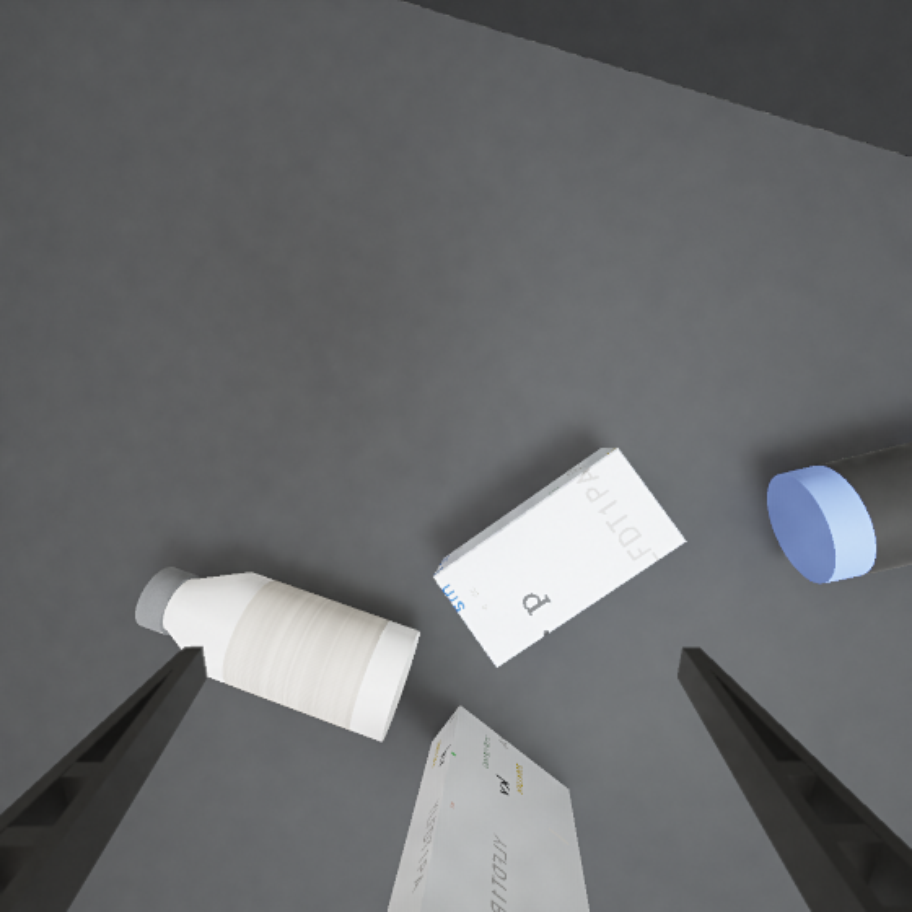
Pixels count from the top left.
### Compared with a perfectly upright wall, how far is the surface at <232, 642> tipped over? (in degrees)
80

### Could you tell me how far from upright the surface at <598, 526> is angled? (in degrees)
90

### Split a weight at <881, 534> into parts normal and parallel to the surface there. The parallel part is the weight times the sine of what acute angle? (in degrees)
8

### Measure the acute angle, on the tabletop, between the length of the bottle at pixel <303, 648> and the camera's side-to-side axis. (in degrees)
17

